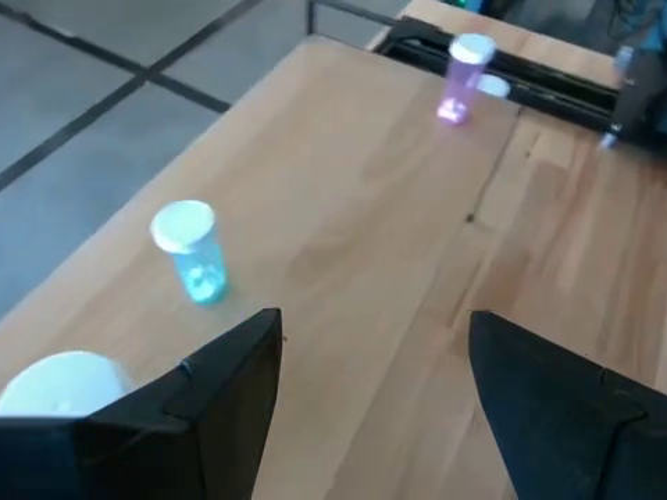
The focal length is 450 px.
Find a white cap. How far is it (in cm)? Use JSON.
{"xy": [181, 224], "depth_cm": 20.7}
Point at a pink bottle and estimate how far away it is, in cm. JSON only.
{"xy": [471, 49], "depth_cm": 30.6}
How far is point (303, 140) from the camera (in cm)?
32.8
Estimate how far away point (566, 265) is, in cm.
45.4
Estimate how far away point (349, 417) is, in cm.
22.0
